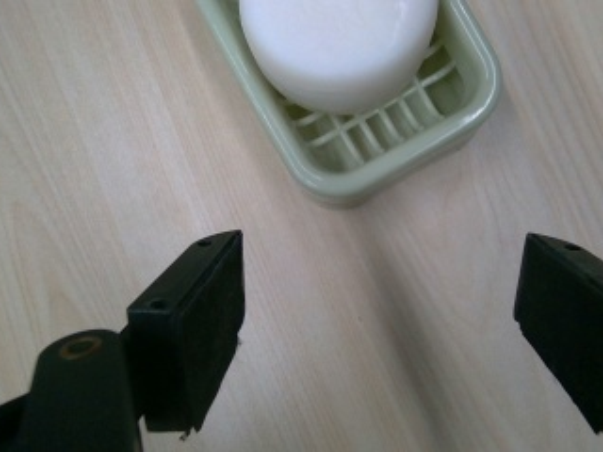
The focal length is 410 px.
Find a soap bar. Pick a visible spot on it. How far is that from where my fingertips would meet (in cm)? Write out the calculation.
Where the fingertips would meet: pixel (372, 249), depth ≈ 11.2 cm
Soap bar: pixel (336, 42), depth ≈ 12.5 cm
Ahead = object depth - fingertip depth = 12.5 - 11.2 = 1.3 cm
Right of the fingertips ≈ -1.0 cm
Down from the fingertips ≈ -6.3 cm
Straight-line distance = √(ahead² + right² + down²) = √(1.3² + (-1.0)² + (-6.3)²) = 6.5 cm
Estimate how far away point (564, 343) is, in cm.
8.1
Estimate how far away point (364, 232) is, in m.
0.18
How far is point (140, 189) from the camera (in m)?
0.18
